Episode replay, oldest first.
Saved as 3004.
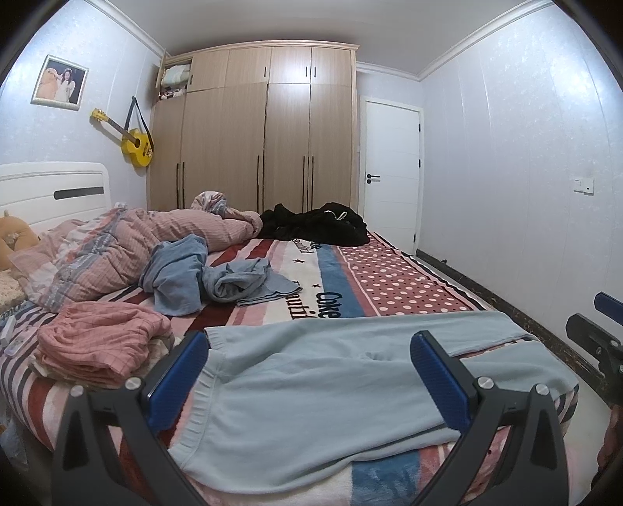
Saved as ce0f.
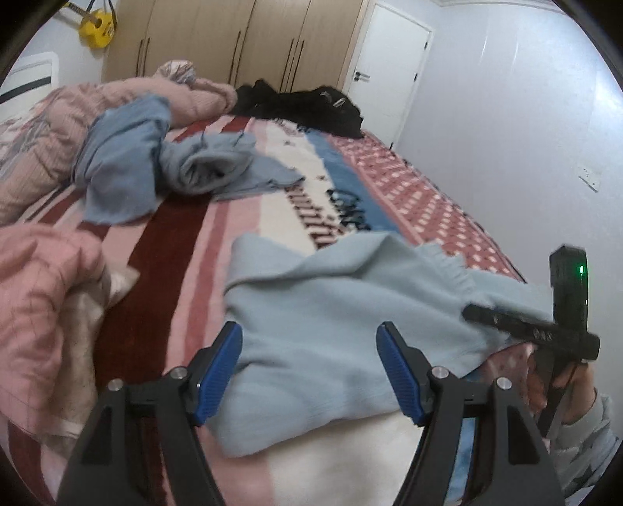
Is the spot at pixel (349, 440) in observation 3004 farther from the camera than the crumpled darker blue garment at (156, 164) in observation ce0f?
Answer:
nope
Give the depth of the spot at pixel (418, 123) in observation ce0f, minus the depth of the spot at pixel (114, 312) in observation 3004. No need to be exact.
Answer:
185 cm
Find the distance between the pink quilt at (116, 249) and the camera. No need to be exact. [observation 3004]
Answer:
about 61 cm
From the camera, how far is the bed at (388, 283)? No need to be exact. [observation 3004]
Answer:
about 66 cm
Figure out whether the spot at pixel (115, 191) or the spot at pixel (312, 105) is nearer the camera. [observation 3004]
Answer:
the spot at pixel (115, 191)
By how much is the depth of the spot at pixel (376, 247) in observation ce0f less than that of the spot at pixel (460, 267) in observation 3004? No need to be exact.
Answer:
184 cm
